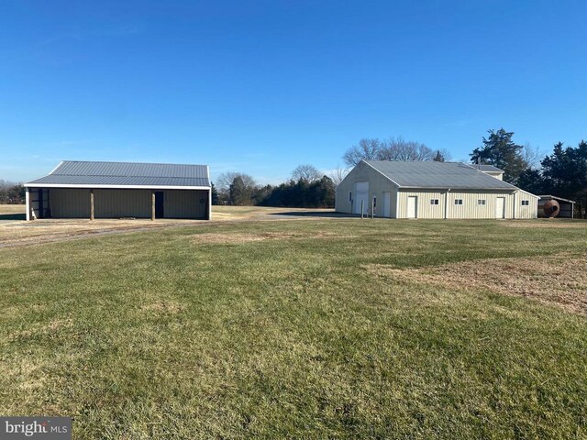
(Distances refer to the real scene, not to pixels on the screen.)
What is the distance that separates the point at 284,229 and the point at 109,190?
17935 mm

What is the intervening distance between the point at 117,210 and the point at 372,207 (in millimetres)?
19743

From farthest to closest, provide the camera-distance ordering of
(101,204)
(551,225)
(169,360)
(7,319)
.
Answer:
(101,204) → (551,225) → (7,319) → (169,360)

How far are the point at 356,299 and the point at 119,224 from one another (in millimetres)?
20197

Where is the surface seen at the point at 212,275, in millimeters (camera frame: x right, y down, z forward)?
(-1458, 997, 6938)

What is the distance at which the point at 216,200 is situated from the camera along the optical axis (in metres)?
59.9

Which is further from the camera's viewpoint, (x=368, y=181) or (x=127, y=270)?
(x=368, y=181)

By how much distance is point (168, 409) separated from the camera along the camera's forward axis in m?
2.67

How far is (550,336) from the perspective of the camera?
3889 millimetres

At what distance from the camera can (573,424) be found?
244 cm

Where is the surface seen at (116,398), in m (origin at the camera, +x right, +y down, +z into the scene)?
(-1.29, 1.29, 2.80)

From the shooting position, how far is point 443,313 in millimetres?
4688

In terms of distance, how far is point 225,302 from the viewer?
521cm

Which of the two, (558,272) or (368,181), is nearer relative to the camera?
(558,272)

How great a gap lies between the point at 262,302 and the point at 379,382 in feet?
8.03

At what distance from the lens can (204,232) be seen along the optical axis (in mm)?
15992

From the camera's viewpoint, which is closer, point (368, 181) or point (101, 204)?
point (101, 204)

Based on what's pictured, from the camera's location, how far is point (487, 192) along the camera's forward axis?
3170cm

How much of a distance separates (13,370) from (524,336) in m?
4.71

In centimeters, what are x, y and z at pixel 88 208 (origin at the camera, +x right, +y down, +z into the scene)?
(-1536, -86, 2895)

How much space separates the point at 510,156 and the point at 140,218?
57.5 metres

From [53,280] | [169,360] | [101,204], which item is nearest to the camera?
[169,360]

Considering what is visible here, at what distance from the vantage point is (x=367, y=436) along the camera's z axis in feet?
7.78
